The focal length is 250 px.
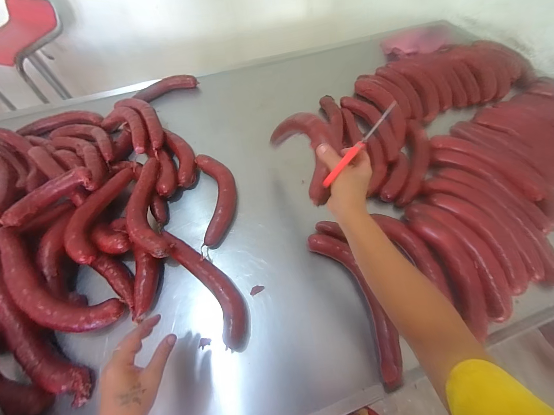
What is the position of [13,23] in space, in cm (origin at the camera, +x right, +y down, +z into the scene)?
(-154.8, -108.4, 144.7)

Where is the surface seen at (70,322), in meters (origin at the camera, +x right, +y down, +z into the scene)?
(-0.358, 0.201, 0.428)

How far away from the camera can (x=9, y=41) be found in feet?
4.891

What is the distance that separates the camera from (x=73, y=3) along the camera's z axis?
5.537 ft

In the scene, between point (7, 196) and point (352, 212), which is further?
point (7, 196)

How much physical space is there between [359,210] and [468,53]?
0.996m

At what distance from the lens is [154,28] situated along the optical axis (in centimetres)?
208.1

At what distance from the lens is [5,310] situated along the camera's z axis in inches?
17.29

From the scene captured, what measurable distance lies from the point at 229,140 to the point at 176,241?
345mm

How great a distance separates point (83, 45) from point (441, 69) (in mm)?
2421

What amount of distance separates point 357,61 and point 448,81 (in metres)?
0.433

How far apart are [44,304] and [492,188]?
0.975 m

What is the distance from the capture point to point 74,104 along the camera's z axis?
1.569m

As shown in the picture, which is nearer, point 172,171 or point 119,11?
point 172,171

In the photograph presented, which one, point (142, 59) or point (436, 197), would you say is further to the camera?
point (142, 59)

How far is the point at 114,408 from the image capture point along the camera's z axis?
0.281m

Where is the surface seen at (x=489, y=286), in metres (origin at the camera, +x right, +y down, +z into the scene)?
(0.400, 0.148, 0.462)

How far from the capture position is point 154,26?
2070 millimetres

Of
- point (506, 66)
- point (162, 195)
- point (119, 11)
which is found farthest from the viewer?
point (119, 11)

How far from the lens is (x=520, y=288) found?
464 millimetres

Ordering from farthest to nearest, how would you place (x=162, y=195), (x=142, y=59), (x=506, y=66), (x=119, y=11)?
1. (x=142, y=59)
2. (x=119, y=11)
3. (x=506, y=66)
4. (x=162, y=195)

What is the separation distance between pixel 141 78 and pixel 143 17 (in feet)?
1.554

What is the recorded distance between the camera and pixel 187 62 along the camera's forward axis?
2331 mm
